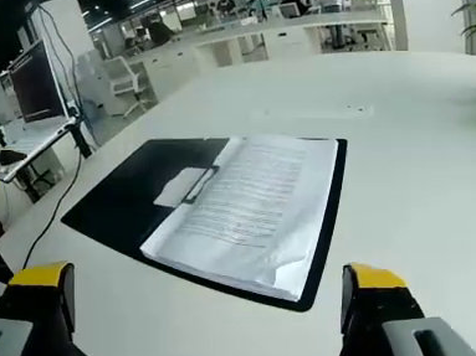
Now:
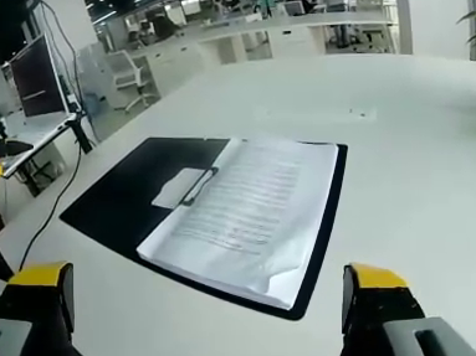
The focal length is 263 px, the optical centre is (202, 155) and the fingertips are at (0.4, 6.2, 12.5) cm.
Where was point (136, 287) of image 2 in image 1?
[138, 284]
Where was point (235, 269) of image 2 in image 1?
[240, 263]
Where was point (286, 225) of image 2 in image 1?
[290, 219]
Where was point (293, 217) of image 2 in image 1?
[297, 210]
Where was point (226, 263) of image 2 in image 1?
[231, 257]
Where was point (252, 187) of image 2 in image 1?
[254, 183]
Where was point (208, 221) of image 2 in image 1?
[211, 217]
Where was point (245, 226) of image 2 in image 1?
[249, 221]
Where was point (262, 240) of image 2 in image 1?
[267, 233]
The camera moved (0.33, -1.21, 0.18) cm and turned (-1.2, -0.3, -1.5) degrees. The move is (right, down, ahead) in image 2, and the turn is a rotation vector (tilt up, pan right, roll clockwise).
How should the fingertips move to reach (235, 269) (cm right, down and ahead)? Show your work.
Same point in image 1: (240, 263)
Lens distortion: too large to triangulate
Depth ≈ 26.6 cm
Right of the camera ≈ 3.6 cm
Down from the camera ≈ 12.4 cm
From the fingertips = (right, down, depth) − fingertips = (3.6, 12.4, 26.6) − (0.4, 6.2, 12.5) = (3.2, 6.2, 14.1) cm
Between the fingers? no
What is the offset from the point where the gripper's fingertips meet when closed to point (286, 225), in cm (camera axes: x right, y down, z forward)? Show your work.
Same point in image 1: (290, 219)
Lens distortion: too large to triangulate
Depth ≈ 30.2 cm
Right of the camera ≈ 10.3 cm
Down from the camera ≈ 8.6 cm
From the fingertips = (right, down, depth) − fingertips = (10.3, 8.6, 30.2) − (0.4, 6.2, 12.5) = (9.9, 2.4, 17.7) cm
Between the fingers? no
